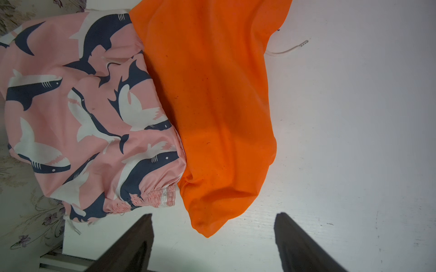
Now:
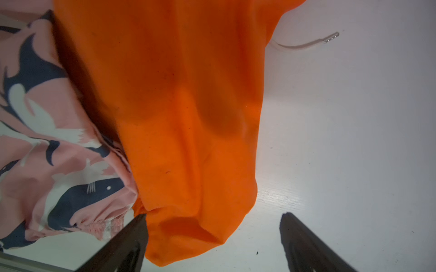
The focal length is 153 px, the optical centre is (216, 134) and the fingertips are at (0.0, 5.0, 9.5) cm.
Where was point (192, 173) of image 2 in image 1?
[225, 144]
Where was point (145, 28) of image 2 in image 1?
[191, 53]
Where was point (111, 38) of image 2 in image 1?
[175, 58]
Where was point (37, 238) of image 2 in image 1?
[108, 211]
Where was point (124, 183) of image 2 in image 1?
[177, 153]
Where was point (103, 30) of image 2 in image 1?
[171, 54]
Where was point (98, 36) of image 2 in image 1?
[169, 57]
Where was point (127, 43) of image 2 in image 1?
[183, 60]
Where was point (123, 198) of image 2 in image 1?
[175, 170]
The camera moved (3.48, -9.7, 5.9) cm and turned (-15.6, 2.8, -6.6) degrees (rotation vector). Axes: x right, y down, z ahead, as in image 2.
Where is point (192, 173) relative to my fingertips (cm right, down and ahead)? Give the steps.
Match in image 1: (225, 144)
Lens distortion: small
Corrected for the turn = (225, 144) rotated by (15.6, -2.8, 6.6) degrees = (219, 103)
Parallax in y = 103 - 173 = -70 px
Pixels from centre = 103 - 134 = -31 px
Depth = (focal length * move down - pixels from centre * move ahead) / parallax = (153 * (-9.7) - (-31) * 5.9) / (-70) = (-1484.1 - (-182.9)) / (-70) = -1301.2 / (-70) = 18.6 cm
Right of the camera ≈ -2.8 cm
Down from the camera ≈ 4.4 cm
Offset = (right, down, depth) - fingertips = (-2.8, 4.4, 18.6) - (0.0, 5.0, 9.5) = (-2.8, -0.6, 9.1) cm
Between the fingers? no
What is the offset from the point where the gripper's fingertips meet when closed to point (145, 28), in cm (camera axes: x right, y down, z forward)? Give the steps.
Match in image 1: (191, 53)
Lens distortion: small
Corrected for the turn = (191, 53) rotated by (15.6, -2.8, 6.6) degrees = (191, -16)
Parallax in x = 191 - 145 = 46 px
Pixels from centre = 191 - 216 = -25 px
Depth = (focal length * move right - pixels from centre * move ahead) / parallax = (153 * 3.48 - (-25) * 5.9) / 46 = (532.44 - (-147.5)) / 46 = 679.94 / 46 = 14.8 cm
Right of the camera ≈ -6.9 cm
Down from the camera ≈ -9.6 cm
Offset = (right, down, depth) - fingertips = (-6.9, -9.6, 14.8) - (0.0, 5.0, 9.5) = (-6.9, -14.6, 5.3) cm
Between the fingers? no
